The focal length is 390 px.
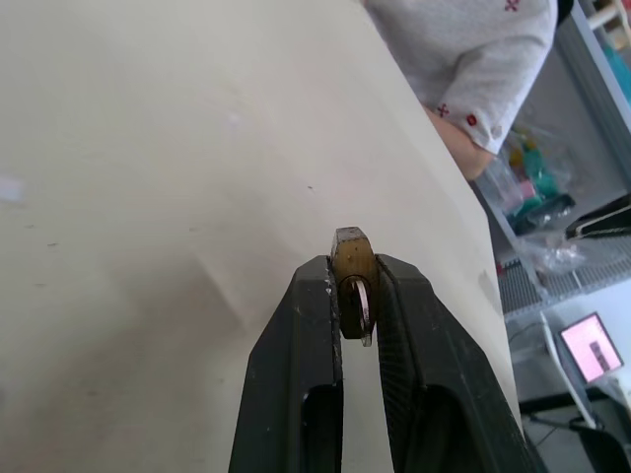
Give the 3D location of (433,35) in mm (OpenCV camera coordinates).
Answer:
(204, -357, 670)

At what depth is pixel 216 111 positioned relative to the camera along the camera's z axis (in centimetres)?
14.7

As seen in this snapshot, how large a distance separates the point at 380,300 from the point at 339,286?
0.011 metres

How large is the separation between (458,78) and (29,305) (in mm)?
759

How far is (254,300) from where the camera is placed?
0.384 ft

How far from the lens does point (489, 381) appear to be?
6.3 cm

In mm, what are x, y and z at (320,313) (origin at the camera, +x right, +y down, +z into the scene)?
(1, 14, 72)

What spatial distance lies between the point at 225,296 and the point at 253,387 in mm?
50

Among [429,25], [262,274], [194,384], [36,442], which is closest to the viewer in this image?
[36,442]

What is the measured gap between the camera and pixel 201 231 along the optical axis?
11.3cm

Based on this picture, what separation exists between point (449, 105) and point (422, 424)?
742mm

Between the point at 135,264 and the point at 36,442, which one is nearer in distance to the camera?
the point at 36,442

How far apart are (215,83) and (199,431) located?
126 mm

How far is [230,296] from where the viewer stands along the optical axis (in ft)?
0.361

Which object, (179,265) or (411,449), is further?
(179,265)

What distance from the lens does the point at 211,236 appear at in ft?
0.378

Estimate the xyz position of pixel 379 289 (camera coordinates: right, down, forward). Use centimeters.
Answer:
(1.5, 1.2, 9.2)

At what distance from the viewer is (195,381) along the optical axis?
9.0 centimetres

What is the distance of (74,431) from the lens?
0.224 ft

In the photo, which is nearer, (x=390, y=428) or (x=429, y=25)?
(x=390, y=428)

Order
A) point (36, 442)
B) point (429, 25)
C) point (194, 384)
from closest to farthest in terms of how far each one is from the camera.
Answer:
point (36, 442) < point (194, 384) < point (429, 25)

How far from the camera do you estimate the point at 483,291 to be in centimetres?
37.7

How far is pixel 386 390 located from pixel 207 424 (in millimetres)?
42
